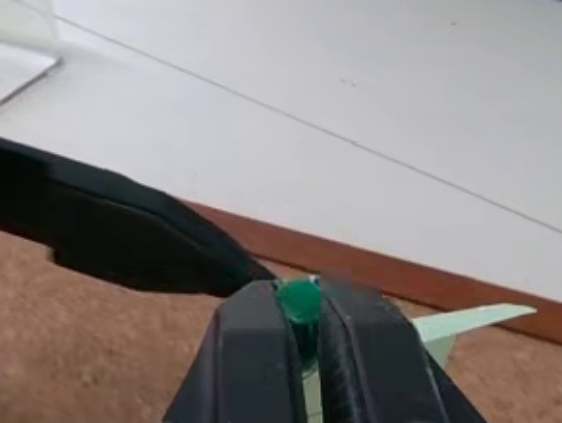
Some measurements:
[request] How far does the spot at <352, 174> lie from the point of view of this shot? Roughly is fine.
[reply] 14 inches
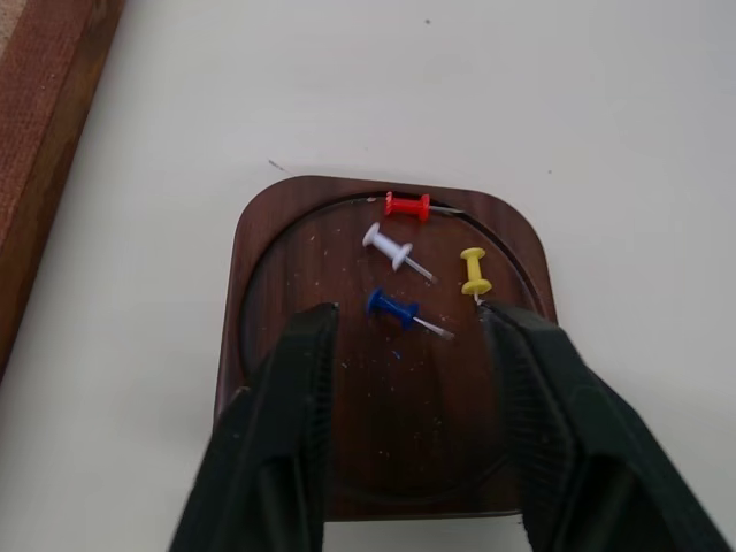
[request] How far does the spot at <390, 367> lie from the point of view of this shot? Roughly is fine.
[reply] 5 inches
